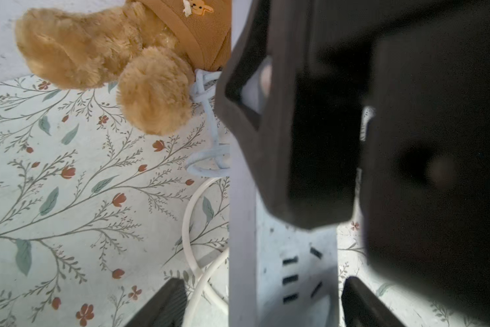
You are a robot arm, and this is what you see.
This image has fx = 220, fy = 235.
The teddy bear — left of the gripper or not? Yes or no? yes
Identify whether the end effector should move up or down in the wrist image to point at the teddy bear. up
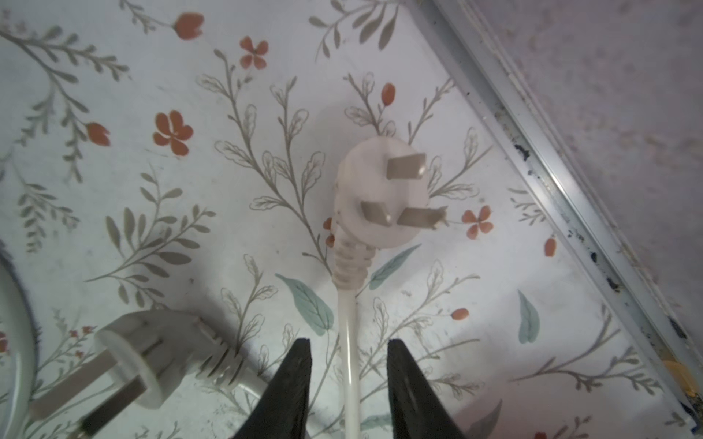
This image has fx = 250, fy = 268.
The white plug at (152, 346) — left of the gripper or not? Yes or no? yes
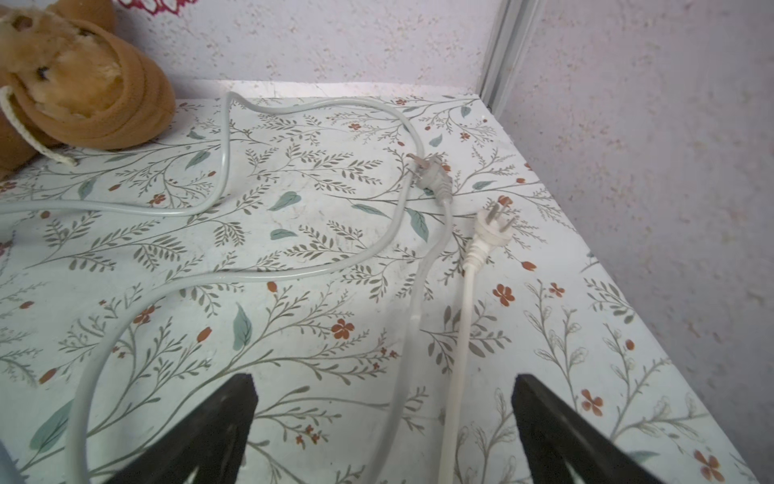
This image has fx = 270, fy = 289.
The plug at (496, 230) — left of the gripper or not? Yes or no? no
